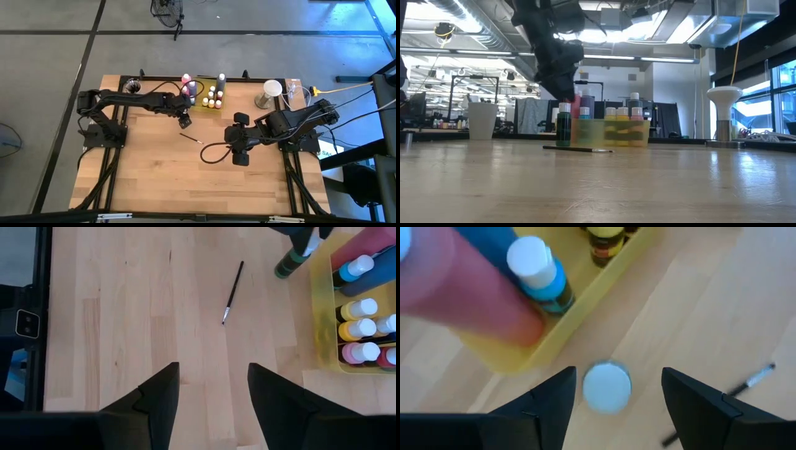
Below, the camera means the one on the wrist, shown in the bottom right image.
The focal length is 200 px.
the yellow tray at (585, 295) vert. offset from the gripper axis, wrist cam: 0.04 meters up
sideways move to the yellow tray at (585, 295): 0.02 meters to the left
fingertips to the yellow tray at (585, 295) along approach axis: 0.06 meters
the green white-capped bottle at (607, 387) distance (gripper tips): 0.01 meters
